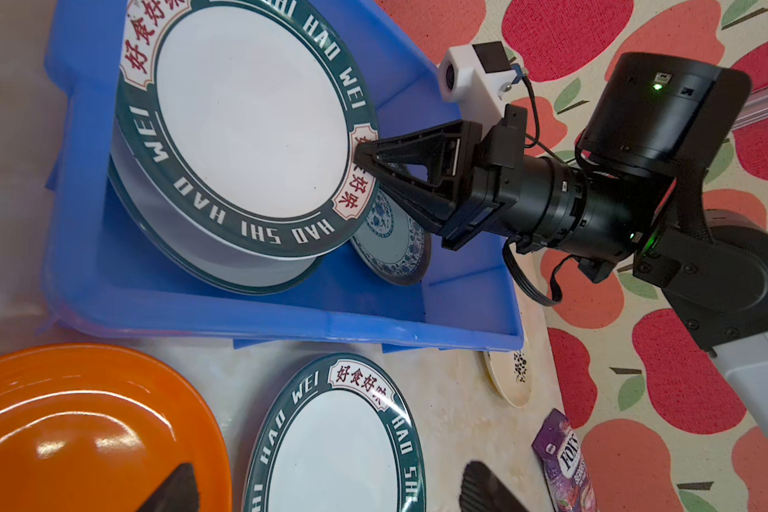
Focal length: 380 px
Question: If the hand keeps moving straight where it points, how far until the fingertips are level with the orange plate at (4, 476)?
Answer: 3.9 centimetres.

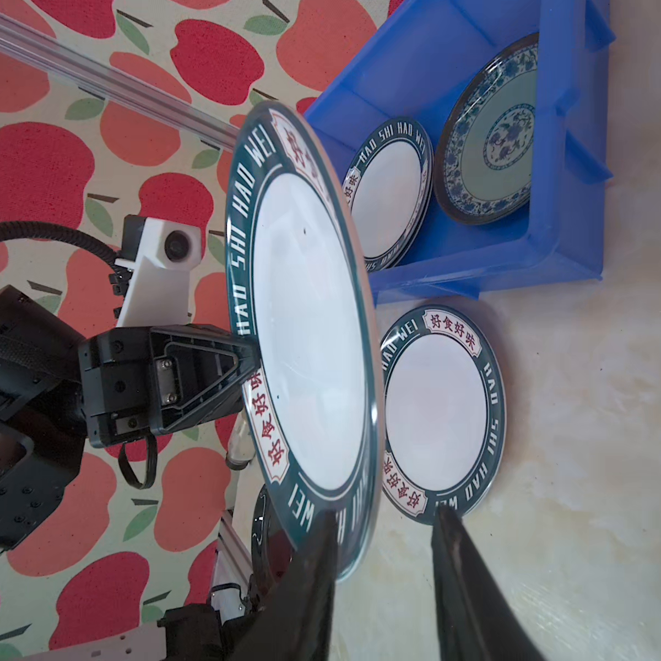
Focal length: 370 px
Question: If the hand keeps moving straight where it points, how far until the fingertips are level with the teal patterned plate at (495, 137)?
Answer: 29.9 centimetres.

